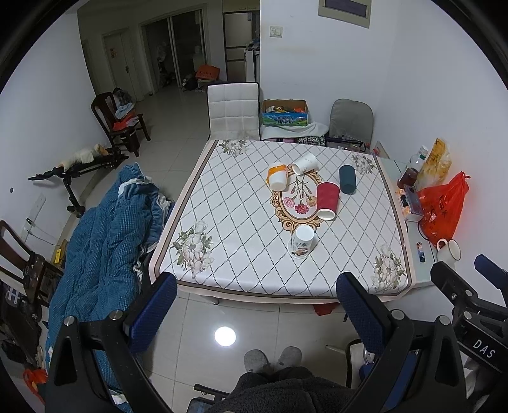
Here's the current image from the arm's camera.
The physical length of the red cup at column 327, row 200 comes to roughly 0.133m.
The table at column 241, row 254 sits 0.573m from the camera.
